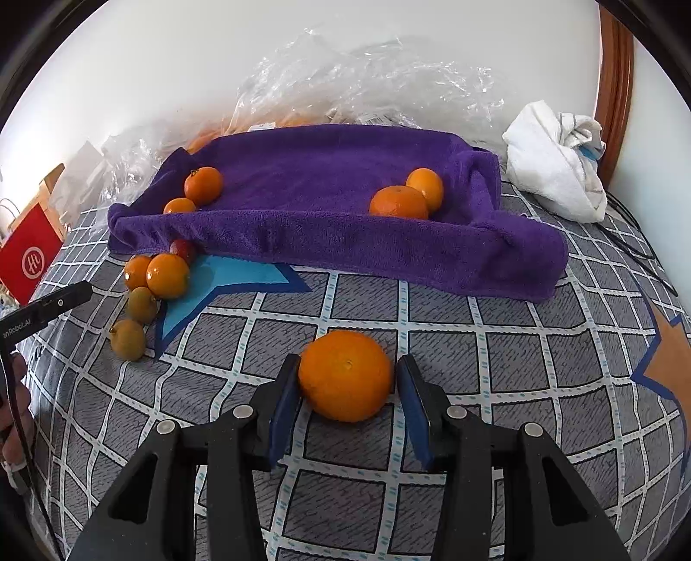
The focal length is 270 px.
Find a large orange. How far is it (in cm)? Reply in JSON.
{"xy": [344, 374], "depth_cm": 9.8}
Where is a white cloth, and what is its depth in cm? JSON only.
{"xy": [548, 164], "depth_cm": 18.5}
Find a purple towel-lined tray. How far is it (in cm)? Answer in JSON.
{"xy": [298, 187], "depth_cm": 23.5}
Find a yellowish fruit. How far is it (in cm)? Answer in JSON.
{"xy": [128, 339], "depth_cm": 11.9}
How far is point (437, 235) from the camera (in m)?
0.14
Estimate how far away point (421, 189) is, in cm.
18.6
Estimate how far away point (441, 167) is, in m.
0.25
